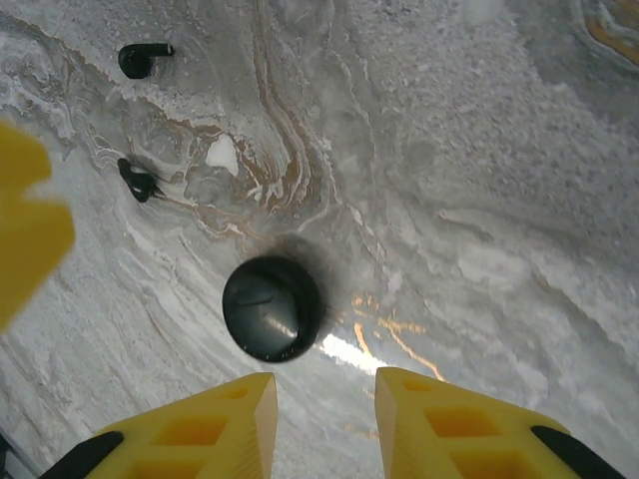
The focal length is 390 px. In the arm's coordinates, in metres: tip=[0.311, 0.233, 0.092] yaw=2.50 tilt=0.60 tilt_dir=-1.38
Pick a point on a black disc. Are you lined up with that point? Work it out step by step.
Black disc: at (272, 307)
Going straight down, the gripper lands at: (407, 314)
Offset right in the image ≈ -0.052 m
Offset up in the image ≈ 0.002 m
Image right, in the arm's axes = (cos(yaw), sin(yaw)) = (cos(2.50), sin(2.50)) = (-0.801, 0.598)
Image up, in the arm's axes = (-sin(yaw), cos(yaw)) = (-0.598, -0.801)
Move = offset right × image right + offset up × image up = -0.052 × (-0.801, 0.598) + 0.002 × (-0.598, -0.801) = (0.040, -0.033) m
Target = tip + move = (0.311, 0.233) + (0.040, -0.033) = (0.351, 0.200) m
Distance to move = √(0.040² + (-0.033)²) = 0.052 m
Lined up (within 0.02 m)? 0.052 ≥ 0.02, so no
